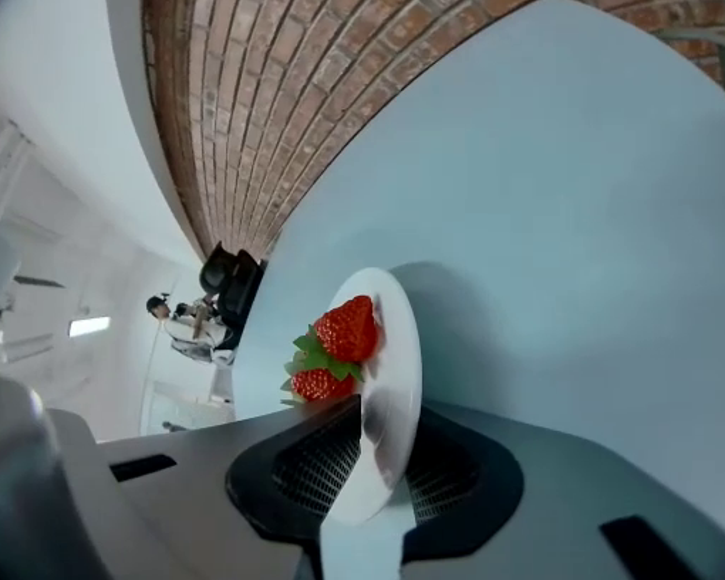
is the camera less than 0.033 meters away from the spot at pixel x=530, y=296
No.
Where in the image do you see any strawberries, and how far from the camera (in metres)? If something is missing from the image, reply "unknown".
x=341, y=337, 0.123 meters
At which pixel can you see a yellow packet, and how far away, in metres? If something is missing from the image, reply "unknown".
unknown
